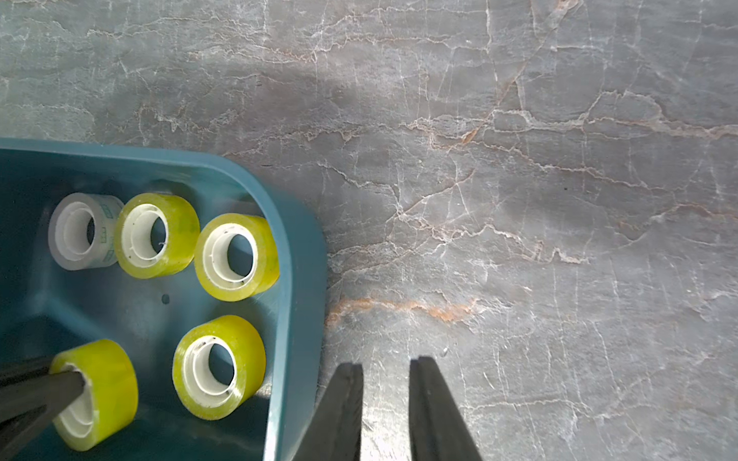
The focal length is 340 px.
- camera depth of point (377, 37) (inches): 8
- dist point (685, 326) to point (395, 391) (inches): 6
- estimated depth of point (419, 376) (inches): 4
